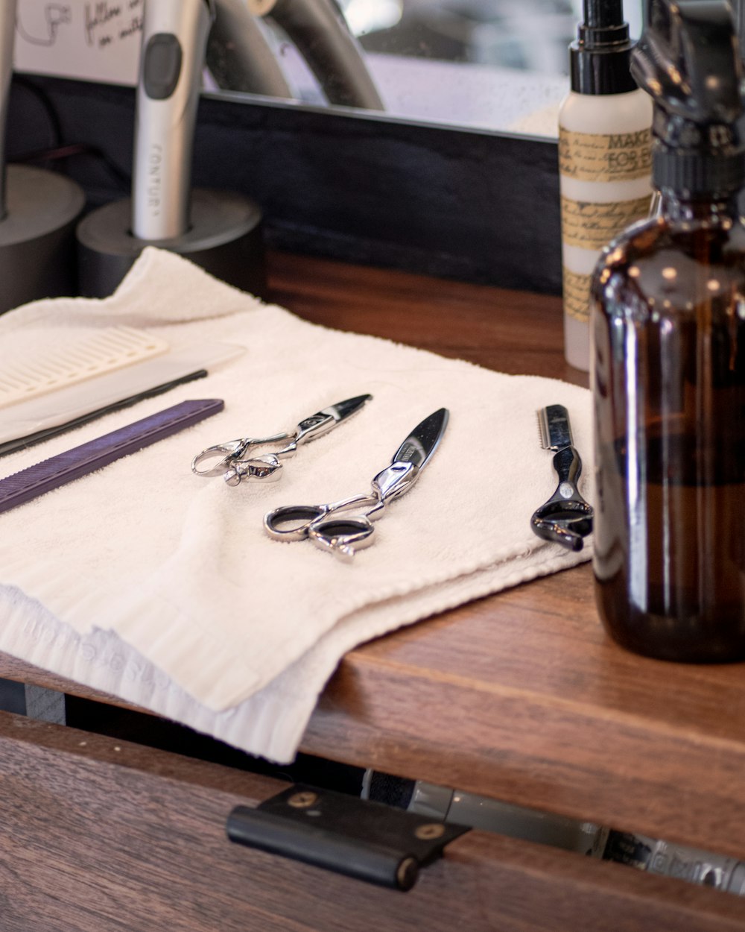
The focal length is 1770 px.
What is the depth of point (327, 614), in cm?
86.7
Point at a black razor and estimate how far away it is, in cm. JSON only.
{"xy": [567, 496], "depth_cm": 94.2}
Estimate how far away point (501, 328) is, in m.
1.25
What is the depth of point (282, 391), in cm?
111.5
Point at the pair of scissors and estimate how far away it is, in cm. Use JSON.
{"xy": [368, 507], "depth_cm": 96.8}
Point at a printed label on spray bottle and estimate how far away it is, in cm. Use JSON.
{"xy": [591, 211], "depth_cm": 108.2}
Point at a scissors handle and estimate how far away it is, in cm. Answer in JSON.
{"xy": [311, 517], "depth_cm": 95.8}
